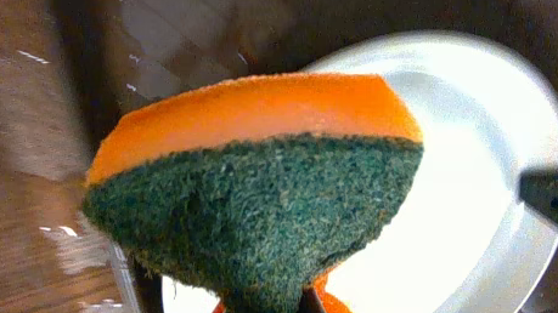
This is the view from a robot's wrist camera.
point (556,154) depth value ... 7.2 in
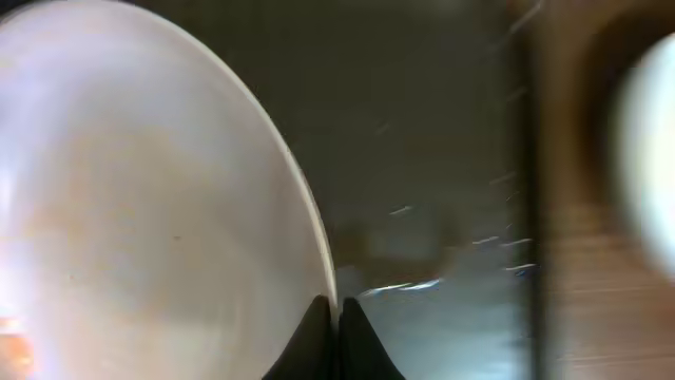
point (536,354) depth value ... 8.2 in
